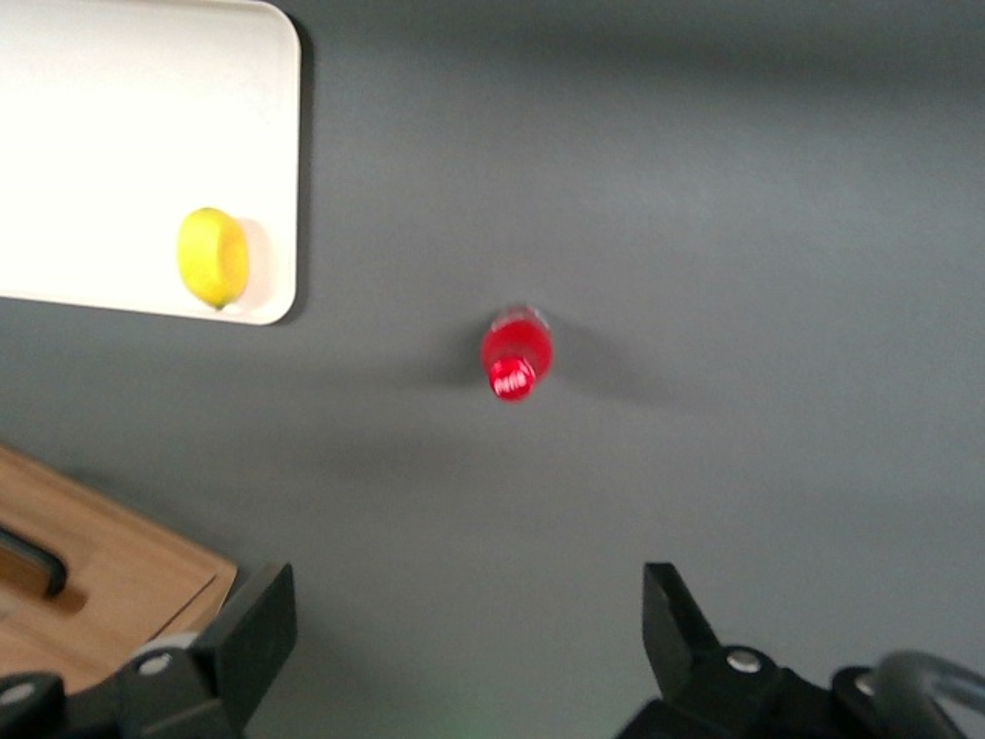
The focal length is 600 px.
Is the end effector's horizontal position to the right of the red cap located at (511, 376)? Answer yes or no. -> No
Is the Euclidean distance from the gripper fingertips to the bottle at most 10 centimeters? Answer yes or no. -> No
